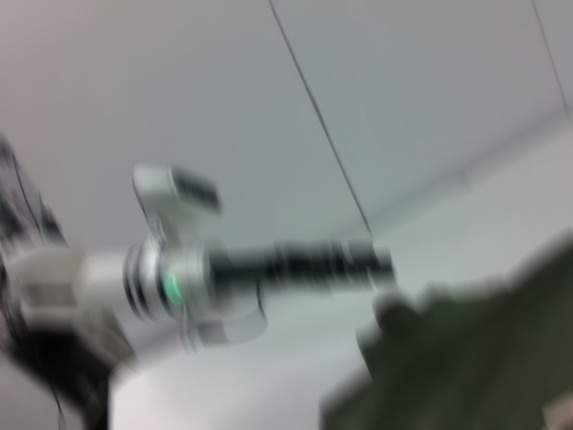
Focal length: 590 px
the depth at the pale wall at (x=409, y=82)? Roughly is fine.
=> about 89 cm
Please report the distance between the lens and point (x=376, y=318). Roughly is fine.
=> about 65 cm
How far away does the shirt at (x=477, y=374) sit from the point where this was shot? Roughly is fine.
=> about 48 cm
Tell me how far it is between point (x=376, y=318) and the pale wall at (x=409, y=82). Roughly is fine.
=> about 40 cm
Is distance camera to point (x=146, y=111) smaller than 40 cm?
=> no
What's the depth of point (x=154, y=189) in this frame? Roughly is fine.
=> about 51 cm
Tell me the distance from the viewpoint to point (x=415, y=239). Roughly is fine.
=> about 80 cm
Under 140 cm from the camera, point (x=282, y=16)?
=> yes
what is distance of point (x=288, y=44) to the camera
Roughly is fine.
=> about 83 cm
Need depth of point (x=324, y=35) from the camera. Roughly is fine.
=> about 84 cm
